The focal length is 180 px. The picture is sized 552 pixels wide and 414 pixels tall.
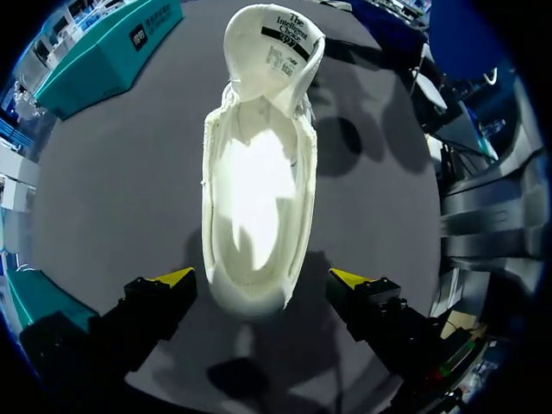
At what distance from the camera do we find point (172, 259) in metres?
0.189

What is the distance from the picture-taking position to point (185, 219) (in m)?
0.198

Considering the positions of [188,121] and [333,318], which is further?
[188,121]

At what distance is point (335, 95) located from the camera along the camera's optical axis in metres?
0.247

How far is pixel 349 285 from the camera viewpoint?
0.077 metres

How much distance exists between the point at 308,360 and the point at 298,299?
0.340 feet

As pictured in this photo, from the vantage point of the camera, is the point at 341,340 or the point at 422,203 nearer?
the point at 341,340

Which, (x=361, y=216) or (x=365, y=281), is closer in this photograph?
(x=365, y=281)

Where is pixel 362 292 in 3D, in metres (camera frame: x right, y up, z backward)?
(0.039, -0.037, -0.064)

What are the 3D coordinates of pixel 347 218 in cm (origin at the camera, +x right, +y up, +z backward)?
(9.6, -1.5, -21.5)

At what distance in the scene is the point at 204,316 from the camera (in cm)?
18.2

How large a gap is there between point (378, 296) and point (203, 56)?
407mm

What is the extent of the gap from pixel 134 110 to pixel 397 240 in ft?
1.529

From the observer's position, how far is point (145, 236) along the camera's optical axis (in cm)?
18.9

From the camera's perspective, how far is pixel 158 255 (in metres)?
0.187

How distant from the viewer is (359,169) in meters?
0.227

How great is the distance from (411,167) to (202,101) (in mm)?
355

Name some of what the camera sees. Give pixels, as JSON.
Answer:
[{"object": "shoe", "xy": [258, 182]}]
